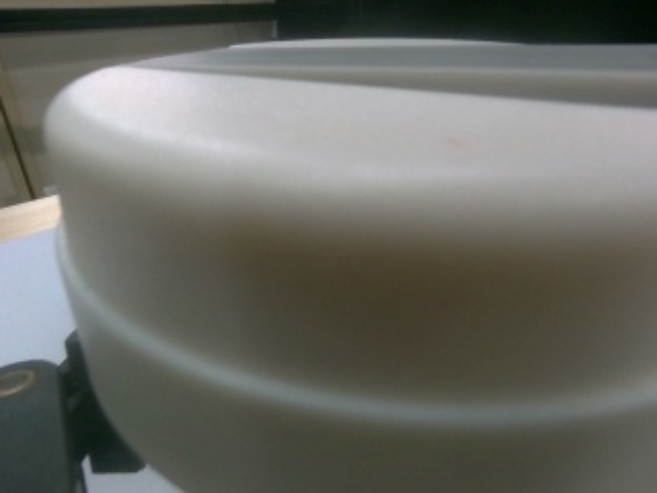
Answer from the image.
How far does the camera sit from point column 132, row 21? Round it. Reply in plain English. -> The camera is separated from point column 132, row 21 by 89cm.
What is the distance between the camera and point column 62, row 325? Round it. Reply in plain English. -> The image puts point column 62, row 325 at a depth of 22cm.
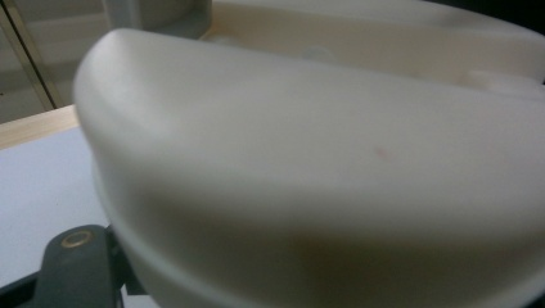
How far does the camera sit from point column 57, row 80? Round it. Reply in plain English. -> The camera is separated from point column 57, row 80 by 114cm.
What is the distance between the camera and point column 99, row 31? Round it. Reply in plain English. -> The image puts point column 99, row 31 at a depth of 119cm.
